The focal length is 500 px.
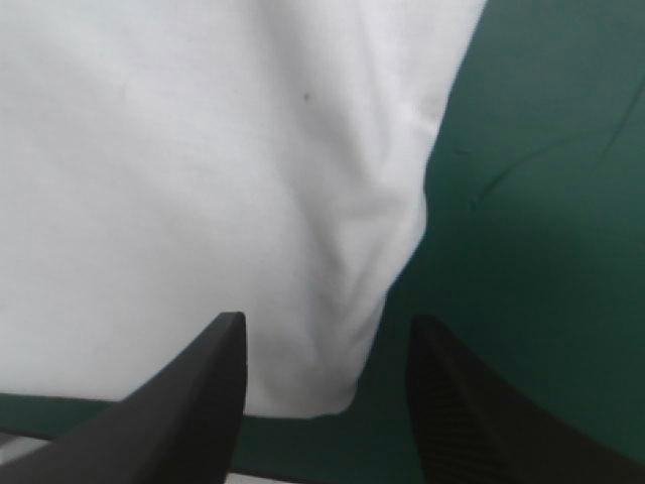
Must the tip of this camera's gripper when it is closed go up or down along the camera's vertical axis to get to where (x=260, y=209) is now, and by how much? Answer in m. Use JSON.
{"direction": "up", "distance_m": 0.035}

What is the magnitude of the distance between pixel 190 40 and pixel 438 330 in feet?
0.30

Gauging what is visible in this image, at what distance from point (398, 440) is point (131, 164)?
0.11m

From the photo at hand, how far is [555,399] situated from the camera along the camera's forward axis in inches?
5.49

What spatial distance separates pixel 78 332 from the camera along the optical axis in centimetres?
15.9

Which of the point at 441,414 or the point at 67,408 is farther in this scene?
the point at 67,408

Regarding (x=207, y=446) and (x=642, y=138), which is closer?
(x=207, y=446)

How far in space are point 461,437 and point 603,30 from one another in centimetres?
9.4

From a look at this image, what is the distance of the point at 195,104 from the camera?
13.1 cm

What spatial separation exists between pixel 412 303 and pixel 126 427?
0.279 ft

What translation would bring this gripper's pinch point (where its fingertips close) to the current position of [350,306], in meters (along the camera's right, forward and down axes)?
(0.006, 0.014, -0.008)

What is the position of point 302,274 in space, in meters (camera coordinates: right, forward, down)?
(-0.005, 0.139, 0.016)

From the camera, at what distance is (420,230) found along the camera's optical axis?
13.2 cm

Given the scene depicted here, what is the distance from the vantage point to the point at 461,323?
0.14 meters

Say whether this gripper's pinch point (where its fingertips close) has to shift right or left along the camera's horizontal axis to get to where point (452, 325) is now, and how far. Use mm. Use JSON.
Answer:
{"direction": "right", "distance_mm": 35}

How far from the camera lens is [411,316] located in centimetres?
14.0

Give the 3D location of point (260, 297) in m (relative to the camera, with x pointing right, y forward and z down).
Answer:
(-0.018, 0.144, 0.023)

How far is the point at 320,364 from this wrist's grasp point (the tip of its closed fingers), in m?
0.03

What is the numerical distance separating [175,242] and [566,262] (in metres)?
0.11

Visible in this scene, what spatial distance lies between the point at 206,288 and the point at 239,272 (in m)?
0.01

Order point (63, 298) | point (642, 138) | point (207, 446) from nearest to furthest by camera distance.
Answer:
1. point (207, 446)
2. point (642, 138)
3. point (63, 298)

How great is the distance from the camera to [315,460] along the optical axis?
0.16 m

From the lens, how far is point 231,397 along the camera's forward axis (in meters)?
0.10

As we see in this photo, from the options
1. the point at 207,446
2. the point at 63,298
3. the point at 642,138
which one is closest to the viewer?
the point at 207,446

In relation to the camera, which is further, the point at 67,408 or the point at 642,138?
the point at 67,408

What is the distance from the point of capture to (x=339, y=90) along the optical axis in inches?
4.76

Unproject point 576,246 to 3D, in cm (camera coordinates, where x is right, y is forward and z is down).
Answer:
(6.5, 12.7, 0.7)
